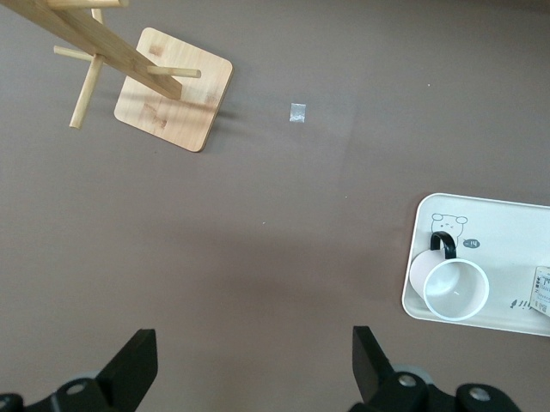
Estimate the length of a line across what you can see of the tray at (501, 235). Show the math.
Actual size ≈ 21.8 cm
Edges: (474, 326), (490, 200)
Apparent size = √((490 - 474)² + (326 - 200)²) = 127 px
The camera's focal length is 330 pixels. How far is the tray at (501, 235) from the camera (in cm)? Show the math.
Depth = focal length × actual size / apparent size = 330 × 21.8 / 127 = 56.6 cm
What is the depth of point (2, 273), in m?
0.60
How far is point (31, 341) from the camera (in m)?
0.61
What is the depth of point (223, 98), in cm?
55.1
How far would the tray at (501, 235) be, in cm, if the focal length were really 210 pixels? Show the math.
Depth = focal length × actual size / apparent size = 210 × 21.8 / 127 = 36.0 cm
